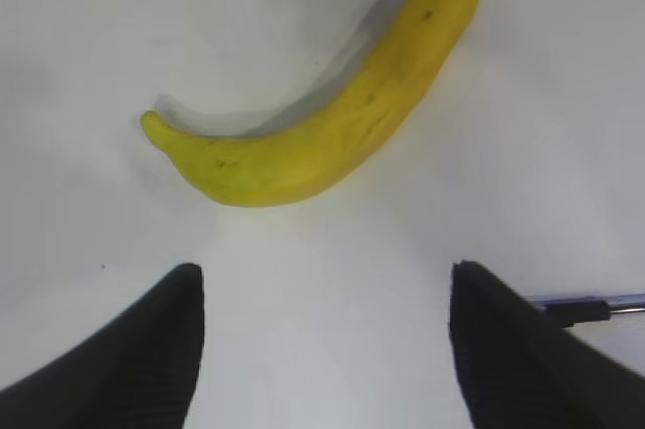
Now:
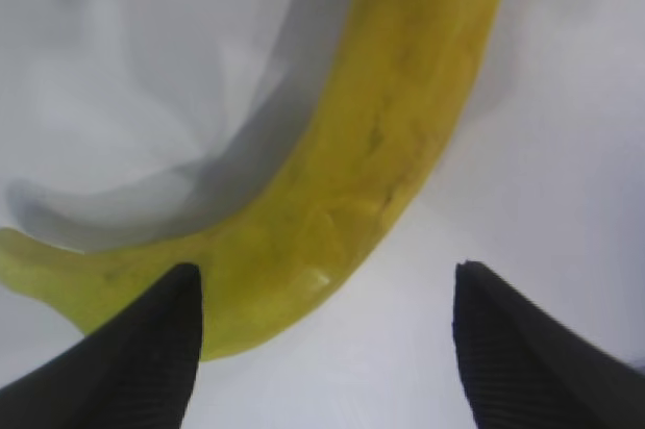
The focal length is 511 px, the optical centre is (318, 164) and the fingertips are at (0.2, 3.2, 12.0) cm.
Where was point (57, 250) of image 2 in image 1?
[180, 130]
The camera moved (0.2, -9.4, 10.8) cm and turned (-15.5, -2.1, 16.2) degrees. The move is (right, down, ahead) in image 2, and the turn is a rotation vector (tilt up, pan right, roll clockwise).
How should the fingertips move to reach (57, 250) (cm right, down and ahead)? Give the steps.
In image 1: (180, 130)
Lens distortion: small
Without the rotation = (180, 130) rotated by (15.5, 2.1, -16.2) degrees = (170, 28)
Disparity in y = 28 - 250 = -222 px
Pixels from centre = 28 - 164 = -136 px
Depth = (focal length * move down - pixels from centre * move ahead) / disparity = (511 * (-9.4) - (-136) * 10.8) / (-222) = (-4803.4 - (-1468.8)) / (-222) = -3334.6 / (-222) = 15.0 cm
Right of the camera = (x - centre x) * depth / focal length = (57 - 318) * 15.0 / 511 = -7.7 cm
Down from the camera = (y - centre y) * depth / focal length = (250 - 164) * 15.0 / 511 = 2.5 cm
Offset = (right, down, depth) - fingertips = (-7.7, 2.5, 15.0) - (0.2, 3.2, 12.0) = (-7.9, -0.7, 3.0) cm
Would closing now pinch that exact spot? no
